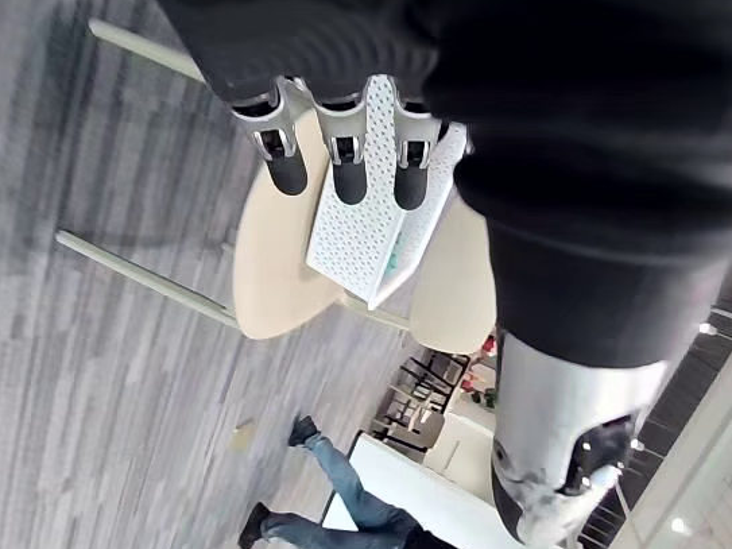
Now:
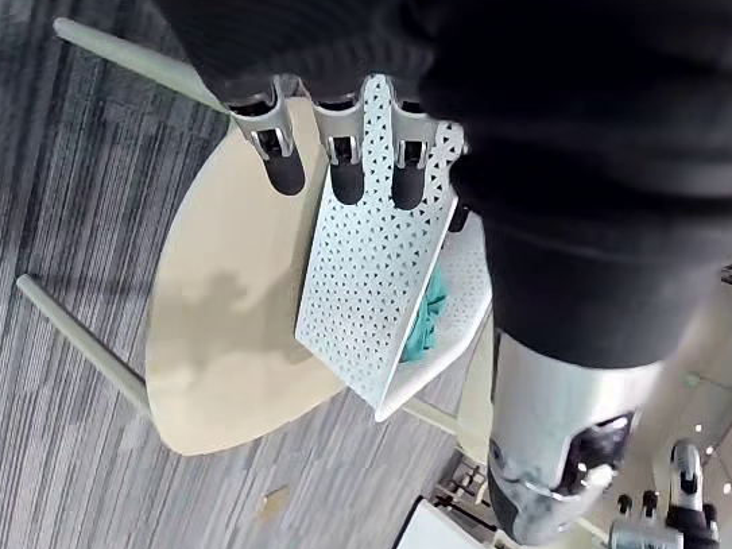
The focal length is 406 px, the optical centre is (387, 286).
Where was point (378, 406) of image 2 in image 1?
[370, 299]
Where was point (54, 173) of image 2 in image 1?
[85, 146]
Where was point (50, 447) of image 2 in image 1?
[75, 379]
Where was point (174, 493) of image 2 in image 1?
[166, 422]
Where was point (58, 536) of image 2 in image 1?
[78, 460]
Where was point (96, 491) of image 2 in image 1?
[108, 419]
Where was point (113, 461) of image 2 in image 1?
[121, 394]
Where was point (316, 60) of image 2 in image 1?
on the gripper
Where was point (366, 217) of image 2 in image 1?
hidden
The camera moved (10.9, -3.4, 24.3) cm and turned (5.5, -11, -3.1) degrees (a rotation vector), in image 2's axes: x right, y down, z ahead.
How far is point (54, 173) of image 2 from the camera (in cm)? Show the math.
In image 1: (85, 146)
Lens distortion: small
With the camera's turn undone = (85, 146) rotated by (-5.5, 11, 3.1) degrees = (204, 189)
Disparity in x = 204 − 54 = 150 px
Pixels from centre = 204 − 387 = -183 px
Depth = (focal length × move right − pixels from centre × move ahead) / disparity = (406 × 10.9 − (-183) × 24.3) / 150 = (4425.4 − (-4446.9)) / 150 = 8872.3 / 150 = 59.1 cm
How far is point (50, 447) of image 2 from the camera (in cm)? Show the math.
In image 1: (75, 379)
Lens distortion: small
With the camera's turn undone = (75, 379) rotated by (-5.5, 11, 3.1) degrees = (174, 394)
Disparity in x = 174 − 50 = 124 px
Pixels from centre = 174 − 387 = -213 px
Depth = (focal length × move right − pixels from centre × move ahead) / disparity = (406 × 10.9 − (-213) × 24.3) / 124 = (4425.4 − (-5175.9)) / 124 = 9601.3 / 124 = 77.4 cm
